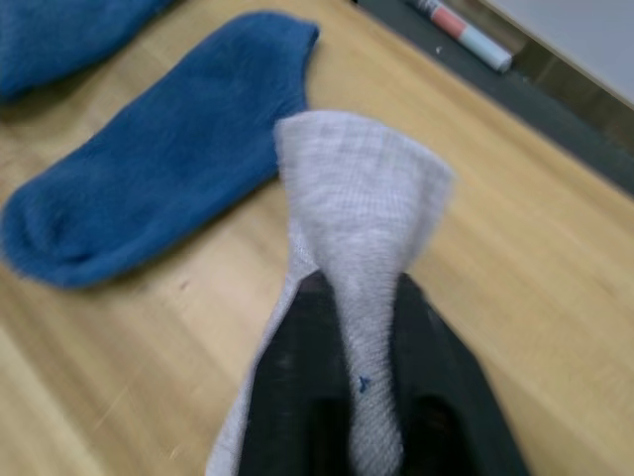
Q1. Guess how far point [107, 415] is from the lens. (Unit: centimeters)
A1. It's roughly 16.3 centimeters from the lens.

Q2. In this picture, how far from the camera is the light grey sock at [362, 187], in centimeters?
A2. I'd estimate 9.2 centimeters.

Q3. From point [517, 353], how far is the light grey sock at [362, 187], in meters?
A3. roughly 0.129 meters

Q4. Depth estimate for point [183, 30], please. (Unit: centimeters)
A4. I'd say 24.4 centimeters.

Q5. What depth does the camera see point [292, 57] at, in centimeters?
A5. About 22.0 centimeters.

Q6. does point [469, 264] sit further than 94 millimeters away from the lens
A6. yes

